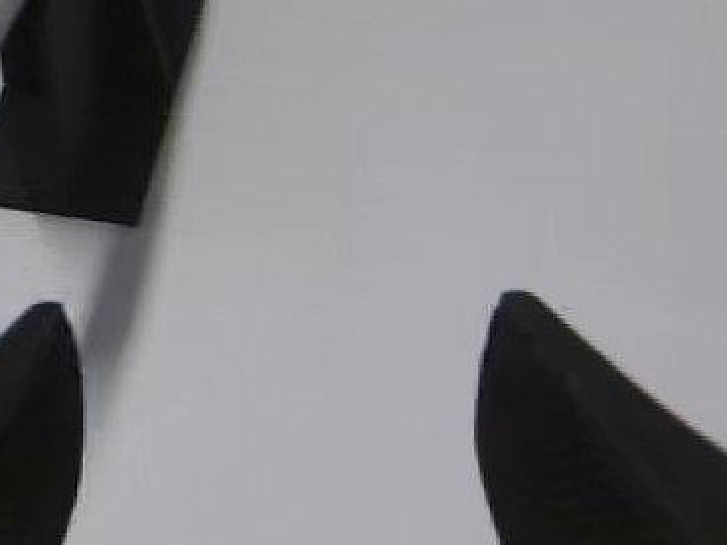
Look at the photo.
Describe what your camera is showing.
Two dark gripper fingers reach in from the bottom over a plain, light grey surface, with a black, straight-edged object in the top left corner.
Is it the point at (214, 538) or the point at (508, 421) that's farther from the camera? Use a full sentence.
Of the point at (214, 538) and the point at (508, 421), the more remote from the camera is the point at (214, 538).
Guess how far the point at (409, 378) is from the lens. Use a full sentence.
The point at (409, 378) lies at roughly 39.1 centimeters from the camera.
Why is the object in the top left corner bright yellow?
It isn't yellow; the object in the top left corner is black.
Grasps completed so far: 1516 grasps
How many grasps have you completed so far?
1516 grasps
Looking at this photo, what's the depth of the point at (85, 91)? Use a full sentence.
The point at (85, 91) appears at a camera distance of 38.8 centimeters.
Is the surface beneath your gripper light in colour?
Yes, it's light grey.
